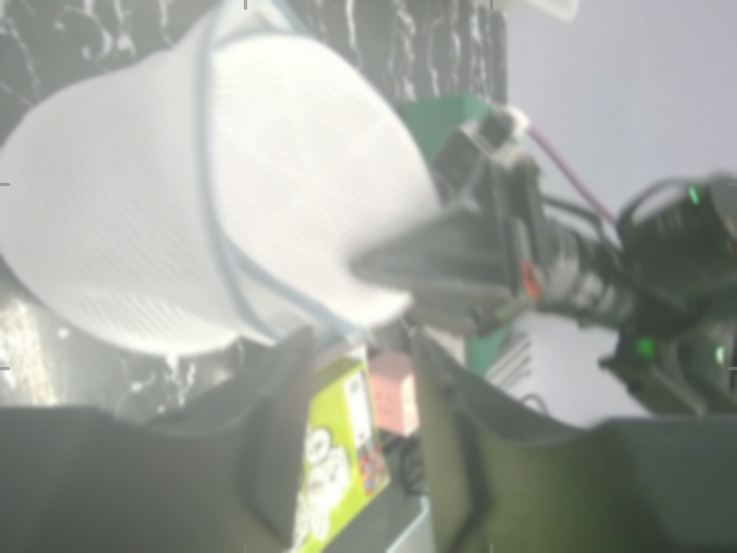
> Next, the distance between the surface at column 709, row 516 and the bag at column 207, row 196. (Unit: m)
0.160
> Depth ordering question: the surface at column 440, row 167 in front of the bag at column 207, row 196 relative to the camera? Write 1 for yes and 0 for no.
0
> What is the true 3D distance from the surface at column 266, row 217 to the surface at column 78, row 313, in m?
0.096
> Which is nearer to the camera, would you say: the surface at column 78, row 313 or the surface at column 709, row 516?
surface at column 709, row 516
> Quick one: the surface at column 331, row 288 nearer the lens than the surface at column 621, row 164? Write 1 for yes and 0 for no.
1
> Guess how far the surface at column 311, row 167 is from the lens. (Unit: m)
0.228
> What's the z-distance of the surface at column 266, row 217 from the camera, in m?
0.202
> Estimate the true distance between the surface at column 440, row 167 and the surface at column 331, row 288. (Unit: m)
0.168
